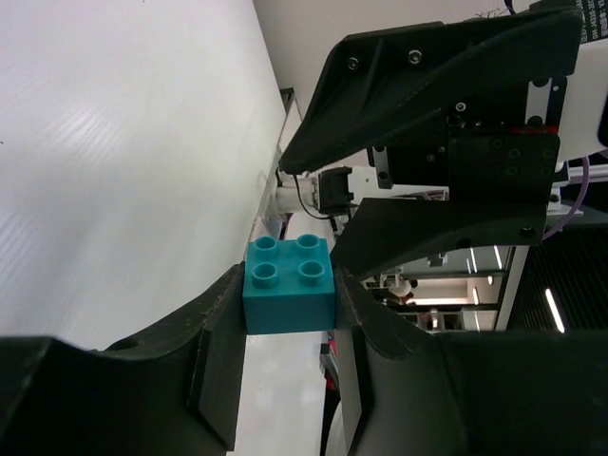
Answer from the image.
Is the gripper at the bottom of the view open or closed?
It is closed on an object held between its fingers.

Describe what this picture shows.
A teal toy brick with four studs on top is held between two black gripper fingers near a pale, plain surface, with another black gripper-like mechanism and a room with bright lights in the background.

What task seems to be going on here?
Handling a toy building brick

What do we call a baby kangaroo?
A baby kangaroo is called a joey.

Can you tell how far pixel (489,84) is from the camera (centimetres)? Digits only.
14.7

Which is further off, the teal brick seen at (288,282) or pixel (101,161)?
pixel (101,161)

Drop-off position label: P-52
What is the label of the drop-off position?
The drop-off position is labelled P-52.

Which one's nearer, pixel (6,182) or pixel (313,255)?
pixel (313,255)

